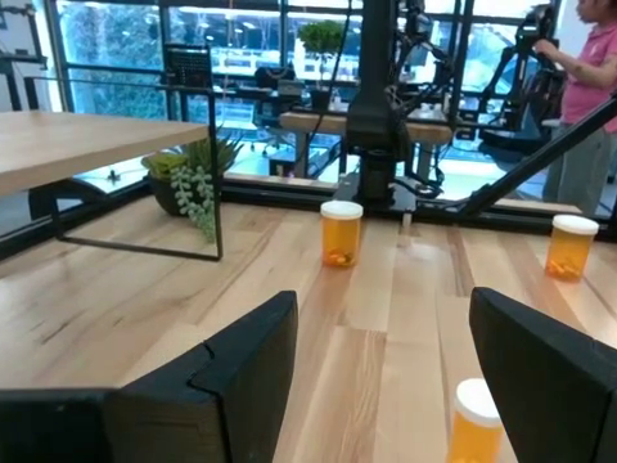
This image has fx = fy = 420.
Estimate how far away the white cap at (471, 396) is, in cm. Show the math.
Physical size ≈ 2.2 cm
Edge pixels: (465, 381), (483, 425)
Size in the image = √((483 − 465)² + (425 − 381)²) = 48 px
Distance from the camera = focal length × physical size ÷ size in the image = 420 × 2.2 ÷ 48 = 19.3 cm
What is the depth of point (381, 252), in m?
0.511
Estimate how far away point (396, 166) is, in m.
0.634
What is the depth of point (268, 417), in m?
0.081
